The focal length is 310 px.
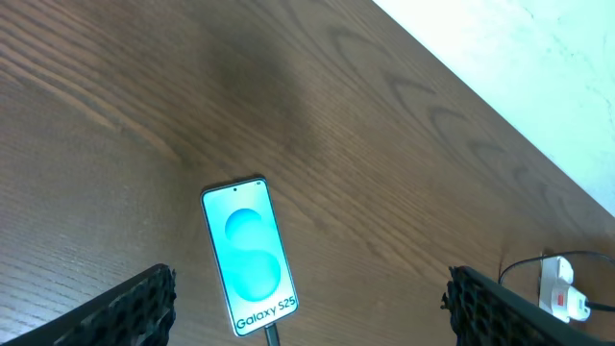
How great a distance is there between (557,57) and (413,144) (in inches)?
9.90

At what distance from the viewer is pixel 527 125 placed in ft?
1.981

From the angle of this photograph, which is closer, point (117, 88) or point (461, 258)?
point (117, 88)

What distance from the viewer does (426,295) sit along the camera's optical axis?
43.3 centimetres

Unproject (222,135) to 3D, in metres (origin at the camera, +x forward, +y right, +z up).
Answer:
(0.327, -0.092, 0.040)

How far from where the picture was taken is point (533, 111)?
0.567 m

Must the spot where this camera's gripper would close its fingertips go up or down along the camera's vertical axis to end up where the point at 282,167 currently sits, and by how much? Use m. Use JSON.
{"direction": "up", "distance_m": 0.041}

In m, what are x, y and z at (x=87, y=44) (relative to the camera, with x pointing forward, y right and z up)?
(0.279, -0.201, 0.117)

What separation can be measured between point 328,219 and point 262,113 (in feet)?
0.476

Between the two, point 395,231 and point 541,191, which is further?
point 541,191

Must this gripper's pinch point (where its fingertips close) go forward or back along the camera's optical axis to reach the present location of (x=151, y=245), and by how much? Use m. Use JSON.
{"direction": "forward", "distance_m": 0.185}

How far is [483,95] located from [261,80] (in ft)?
1.421

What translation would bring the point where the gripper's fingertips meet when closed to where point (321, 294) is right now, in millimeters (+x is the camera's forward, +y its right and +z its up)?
(259, 13, -104)

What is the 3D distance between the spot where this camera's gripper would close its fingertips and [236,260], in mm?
229

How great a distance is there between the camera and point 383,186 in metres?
0.424

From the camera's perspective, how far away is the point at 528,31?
1.443 feet

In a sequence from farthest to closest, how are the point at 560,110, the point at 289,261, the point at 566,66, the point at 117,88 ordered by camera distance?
1. the point at 560,110
2. the point at 566,66
3. the point at 289,261
4. the point at 117,88

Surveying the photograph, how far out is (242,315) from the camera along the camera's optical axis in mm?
302

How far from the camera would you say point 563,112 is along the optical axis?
54.8cm

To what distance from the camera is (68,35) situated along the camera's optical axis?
273 millimetres

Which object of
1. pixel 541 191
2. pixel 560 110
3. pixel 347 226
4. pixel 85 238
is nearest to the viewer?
pixel 85 238

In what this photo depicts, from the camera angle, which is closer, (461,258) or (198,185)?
(198,185)

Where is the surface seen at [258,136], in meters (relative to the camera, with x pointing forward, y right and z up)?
(0.347, -0.058, 0.041)

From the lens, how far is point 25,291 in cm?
23.5

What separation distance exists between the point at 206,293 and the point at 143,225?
8.6 cm

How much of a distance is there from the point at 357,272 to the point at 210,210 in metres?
0.194

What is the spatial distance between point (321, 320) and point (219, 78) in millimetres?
290
